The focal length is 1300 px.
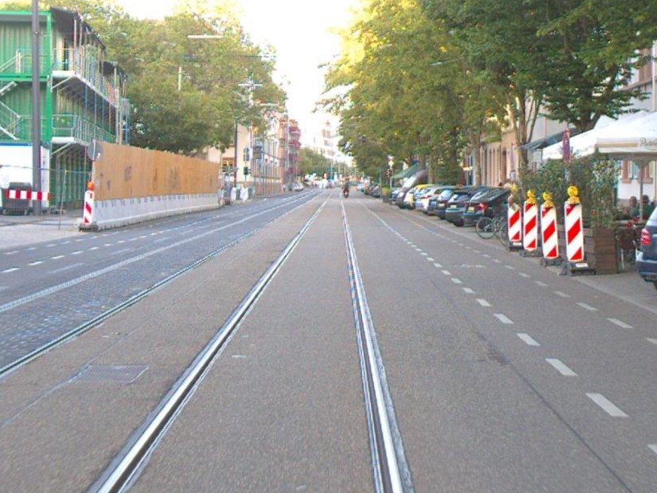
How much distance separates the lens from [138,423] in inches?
333

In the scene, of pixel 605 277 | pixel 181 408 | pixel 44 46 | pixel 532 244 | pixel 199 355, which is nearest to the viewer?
pixel 181 408

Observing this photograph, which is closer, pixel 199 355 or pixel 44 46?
pixel 199 355

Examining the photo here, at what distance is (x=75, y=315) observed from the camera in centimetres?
1548

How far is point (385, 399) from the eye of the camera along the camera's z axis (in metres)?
9.34

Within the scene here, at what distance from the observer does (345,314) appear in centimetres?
1543

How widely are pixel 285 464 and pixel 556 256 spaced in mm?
19629

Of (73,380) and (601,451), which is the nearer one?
(601,451)

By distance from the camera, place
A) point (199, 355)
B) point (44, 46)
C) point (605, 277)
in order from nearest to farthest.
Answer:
point (199, 355)
point (605, 277)
point (44, 46)

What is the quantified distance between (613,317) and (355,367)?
19.3 feet

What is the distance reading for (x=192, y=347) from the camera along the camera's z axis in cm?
1237

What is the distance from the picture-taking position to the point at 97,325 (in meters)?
14.5

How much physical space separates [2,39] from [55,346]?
50.0m

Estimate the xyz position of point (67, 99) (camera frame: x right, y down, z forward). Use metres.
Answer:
(-12.86, -6.92, 64.15)

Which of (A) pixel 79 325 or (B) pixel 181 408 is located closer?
(B) pixel 181 408

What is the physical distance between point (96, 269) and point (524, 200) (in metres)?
11.7

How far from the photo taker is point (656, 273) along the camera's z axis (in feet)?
58.1

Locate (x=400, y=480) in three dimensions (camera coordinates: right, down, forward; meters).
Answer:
(0.39, 1.20, 7.08)

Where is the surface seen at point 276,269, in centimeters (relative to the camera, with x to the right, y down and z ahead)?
(-94, 40, 2362)

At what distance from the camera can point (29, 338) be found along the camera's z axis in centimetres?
1325

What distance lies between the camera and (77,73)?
58143 mm

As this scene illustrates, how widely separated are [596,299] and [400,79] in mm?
39341

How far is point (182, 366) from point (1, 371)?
150 centimetres
